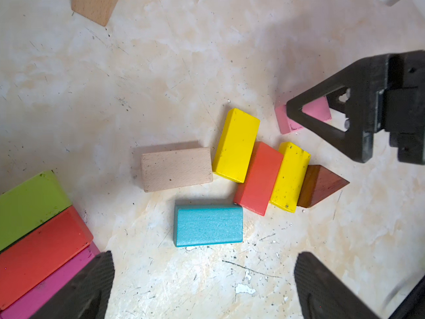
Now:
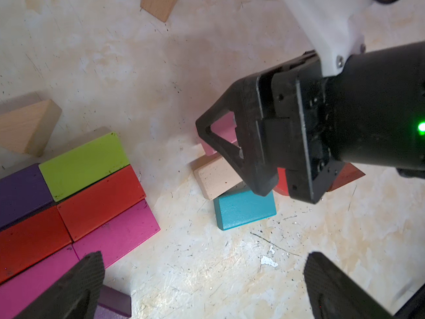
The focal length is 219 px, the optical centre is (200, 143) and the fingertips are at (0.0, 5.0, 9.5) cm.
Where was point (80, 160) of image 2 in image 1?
[2, 213]
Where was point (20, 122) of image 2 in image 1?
out of view
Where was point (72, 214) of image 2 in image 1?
out of view
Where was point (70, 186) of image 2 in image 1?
out of view
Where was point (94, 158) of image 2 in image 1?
[21, 207]
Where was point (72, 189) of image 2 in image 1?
out of view
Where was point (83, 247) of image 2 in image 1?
[15, 315]
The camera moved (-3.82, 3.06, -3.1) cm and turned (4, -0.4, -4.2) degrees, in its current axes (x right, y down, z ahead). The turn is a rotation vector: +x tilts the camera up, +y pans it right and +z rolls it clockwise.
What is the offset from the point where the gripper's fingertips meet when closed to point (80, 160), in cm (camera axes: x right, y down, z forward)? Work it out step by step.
Same point in image 1: (2, 213)
Lens distortion: small
With the camera's turn undone = (2, 213) rotated by (-4, 0.4, 4.2) degrees = (-5, 215)
Disparity in x = -5 - 80 = -85 px
Pixels from centre = -5 - 200 = -205 px
Depth = (focal length * move right - pixels from centre * move ahead) / disparity = (219 * (-3.82) - (-205) * (-3.1)) / (-85) = (-836.58 - 635.5) / (-85) = -1472.08 / (-85) = 17.3 cm
Right of the camera = (x - centre x) * depth / focal length = (80 - 200) * 17.3 / 219 = -9.5 cm
Down from the camera = (y - centre y) * depth / focal length = (160 - 143) * 17.3 / 219 = 1.3 cm
Offset = (right, down, depth) - fingertips = (-9.5, 1.3, 17.3) - (0.0, 5.0, 9.5) = (-9.5, -3.7, 7.8) cm
Between the fingers? no
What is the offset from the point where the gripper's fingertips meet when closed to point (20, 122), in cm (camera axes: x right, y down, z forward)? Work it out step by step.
Same point in image 1: out of view, so can't triangulate
Estimated depth ≈ 15.1 cm
Right of the camera ≈ -12.5 cm
Down from the camera ≈ -1.3 cm
Offset = (right, down, depth) - fingertips = (-12.5, -1.3, 15.1) - (0.0, 5.0, 9.5) = (-12.5, -6.3, 5.6) cm
Between the fingers? no
